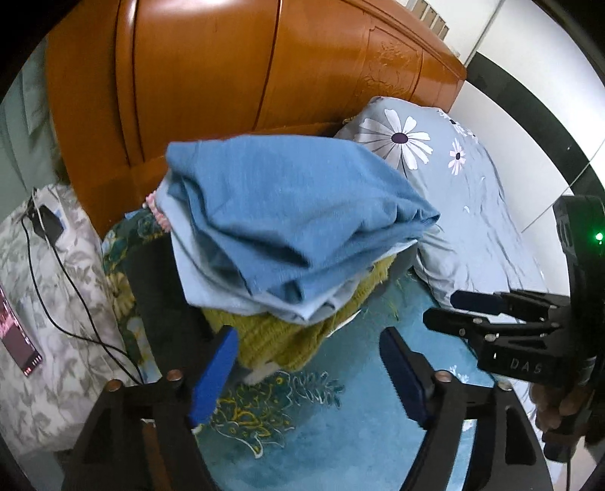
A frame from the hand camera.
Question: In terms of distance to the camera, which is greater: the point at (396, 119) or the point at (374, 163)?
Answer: The point at (396, 119).

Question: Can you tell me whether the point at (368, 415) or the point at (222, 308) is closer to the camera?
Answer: The point at (222, 308).

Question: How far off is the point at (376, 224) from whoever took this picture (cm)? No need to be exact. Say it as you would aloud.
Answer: Seventeen centimetres.

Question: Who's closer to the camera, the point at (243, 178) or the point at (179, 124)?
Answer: The point at (243, 178).

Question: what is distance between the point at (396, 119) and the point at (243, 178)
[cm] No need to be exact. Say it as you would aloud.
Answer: Fifty-one centimetres.

